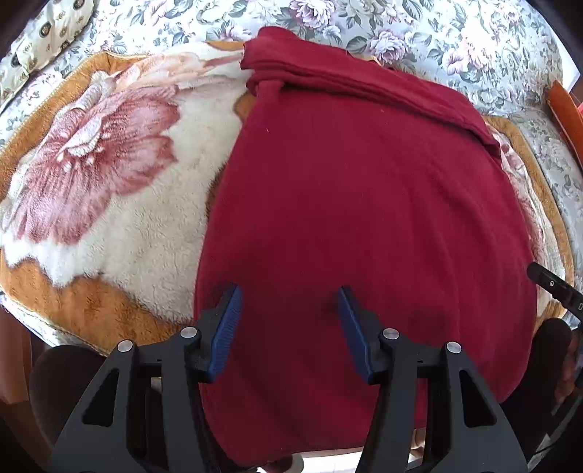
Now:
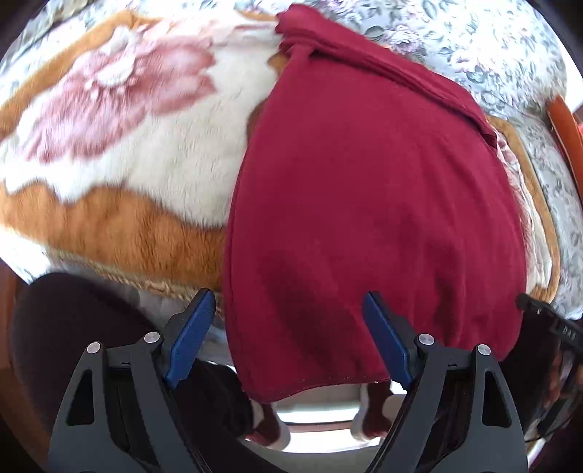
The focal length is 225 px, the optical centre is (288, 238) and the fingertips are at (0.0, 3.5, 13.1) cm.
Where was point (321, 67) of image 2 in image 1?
[294, 102]
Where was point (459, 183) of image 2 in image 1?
[457, 221]
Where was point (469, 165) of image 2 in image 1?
[469, 190]
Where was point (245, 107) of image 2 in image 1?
[204, 176]
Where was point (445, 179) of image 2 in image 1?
[440, 222]
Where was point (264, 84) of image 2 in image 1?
[227, 140]
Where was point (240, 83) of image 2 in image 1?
[202, 143]
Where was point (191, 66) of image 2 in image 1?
[154, 125]
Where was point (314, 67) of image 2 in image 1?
[285, 105]
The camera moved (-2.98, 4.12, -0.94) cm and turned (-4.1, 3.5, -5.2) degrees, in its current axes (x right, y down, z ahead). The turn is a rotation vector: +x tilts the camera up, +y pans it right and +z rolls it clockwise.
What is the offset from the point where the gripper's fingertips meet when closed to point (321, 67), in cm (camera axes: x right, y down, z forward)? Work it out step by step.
In image 1: (294, 102)
Lens distortion: too large to triangulate
Depth by eye ≈ 17.8 cm
Right of the camera ≈ 3.4 cm
Down from the camera ≈ -17.4 cm
Offset = (right, down, depth) − fingertips = (3.4, -17.4, 17.8) − (0.0, 3.5, 13.1) = (3.4, -20.9, 4.7) cm
Between the fingers? no
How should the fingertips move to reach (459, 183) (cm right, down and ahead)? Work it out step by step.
In image 1: (457, 221)
Lens distortion: too large to triangulate
Depth by eye ≈ 16.4 cm
Right of the camera ≈ 16.3 cm
Down from the camera ≈ -5.2 cm
Offset = (right, down, depth) − fingertips = (16.3, -5.2, 16.4) − (0.0, 3.5, 13.1) = (16.3, -8.7, 3.3) cm
Between the fingers? no
